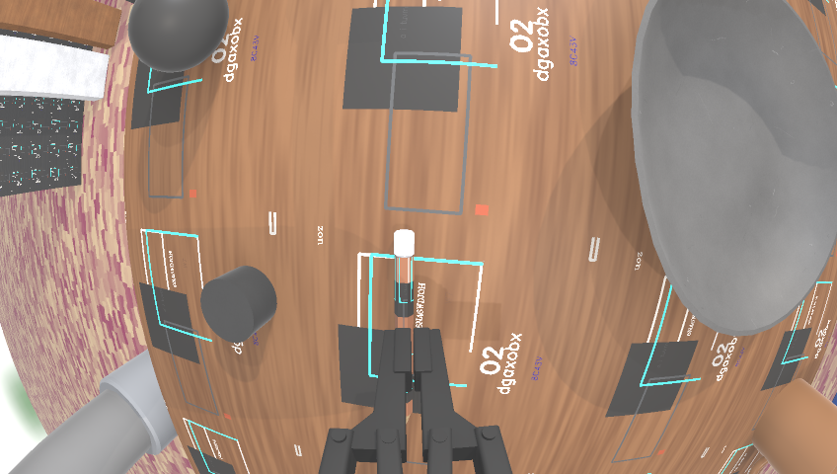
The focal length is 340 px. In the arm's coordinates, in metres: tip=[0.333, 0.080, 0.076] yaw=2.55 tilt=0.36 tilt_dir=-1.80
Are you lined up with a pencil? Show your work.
Pencil: at (405, 289)
Where the gripper would land: (419, 310)
Error right in the picture ≈ -0.007 m
Error up in the picture ≈ 0.014 m
Picture right, in the arm's axes = (cos(yaw), sin(yaw)) = (cos(2.55), sin(2.55)) = (-0.830, 0.558)
Picture up, in the arm's axes = (-sin(yaw), cos(yaw)) = (-0.558, -0.830)
Move = error right · picture right + error up · picture up = -0.007 · (-0.830, 0.558) + 0.014 · (-0.558, -0.830) = (-0.002, -0.016) m
Target = tip + move = (0.333, 0.080) + (-0.002, -0.016) = (0.331, 0.064) m
Distance to move = √((-0.002)² + (-0.016)²) = 0.016 m
Lined up (within 0.02 m)? 0.016 < 0.02, so yes
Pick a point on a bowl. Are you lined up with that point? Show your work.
Bowl: at (735, 156)
Where the gripper would land: (419, 310)
Error right in the picture ≈ 0.176 m
Error up in the picture ≈ 0.086 m
Picture right, in the arm's axes = (cos(yaw), sin(yaw)) = (cos(2.55), sin(2.55)) = (-0.830, 0.558)
Picture up, in the arm's axes = (-sin(yaw), cos(yaw)) = (-0.558, -0.830)
Move = error right · picture right + error up · picture up = 0.176 · (-0.830, 0.558) + 0.086 · (-0.558, -0.830) = (-0.194, 0.027) m
Target = tip + move = (0.333, 0.080) + (-0.194, 0.027) = (0.139, 0.107) m
Distance to move = √((-0.194)² + 0.027²) = 0.196 m
Lined up (within 0.02 m)? 0.196 ≥ 0.02, so no
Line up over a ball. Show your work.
Ball: at (177, 32)
Where the gripper would land: (419, 310)
Error right in the picture ≈ -0.106 m
Error up in the picture ≈ 0.138 m
Picture right, in the arm's axes = (cos(yaw), sin(yaw)) = (cos(2.55), sin(2.55)) = (-0.830, 0.558)
Picture up, in the arm's axes = (-sin(yaw), cos(yaw)) = (-0.558, -0.830)
Move = error right · picture right + error up · picture up = -0.106 · (-0.830, 0.558) + 0.138 · (-0.558, -0.830) = (0.011, -0.174) m
Target = tip + move = (0.333, 0.080) + (0.011, -0.174) = (0.344, -0.094) m
Distance to move = √(0.011² + (-0.174)²) = 0.174 m
Lined up before moving (within 0.02 m)? 0.174 ≥ 0.02, so no
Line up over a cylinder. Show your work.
Cylinder: at (238, 303)
Where the gripper would land: (419, 310)
Error right in the picture ≈ -0.087 m
Error up in the picture ≈ 0.007 m
Picture right, in the arm's axes = (cos(yaw), sin(yaw)) = (cos(2.55), sin(2.55)) = (-0.830, 0.558)
Picture up, in the arm's axes = (-sin(yaw), cos(yaw)) = (-0.558, -0.830)
Move = error right · picture right + error up · picture up = -0.087 · (-0.830, 0.558) + 0.007 · (-0.558, -0.830) = (0.068, -0.054) m
Target = tip + move = (0.333, 0.080) + (0.068, -0.054) = (0.401, 0.026) m
Distance to move = √(0.068² + (-0.054)²) = 0.087 m
Lined up before moving (within 0.02 m)? 0.087 ≥ 0.02, so no
